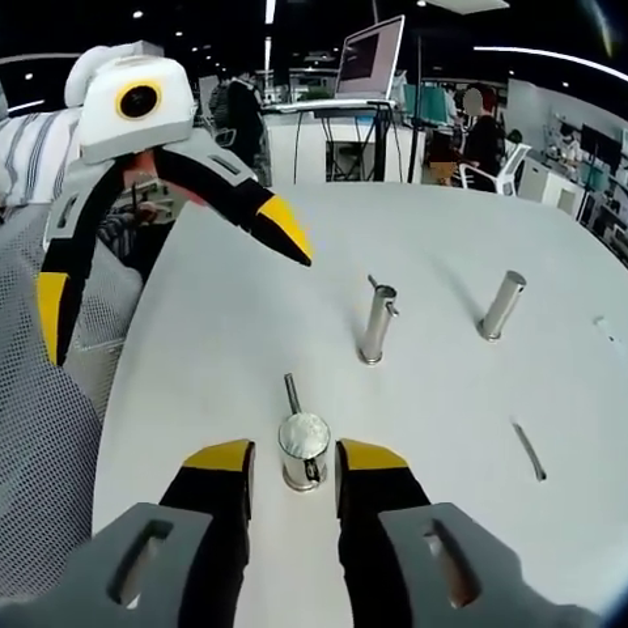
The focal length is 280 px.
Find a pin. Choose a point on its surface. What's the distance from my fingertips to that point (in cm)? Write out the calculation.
Where the fingertips would meet: pixel (287, 446), depth ≈ 12.5 cm
Pin: pixel (302, 436), depth ≈ 9.6 cm
Forward = object depth − fingertip depth = 9.6 − 12.5 = -2.9 cm
Right of the fingertips ≈ 0.5 cm
Down from the fingertips ≈ -1.9 cm
Straight-line distance = √(forward² + right² + down²) = √((-2.9)² + 0.5² + (-1.9)²) = 3.5 cm
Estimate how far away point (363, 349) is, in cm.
19.6
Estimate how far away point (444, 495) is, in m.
0.118
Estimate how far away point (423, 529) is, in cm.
4.4
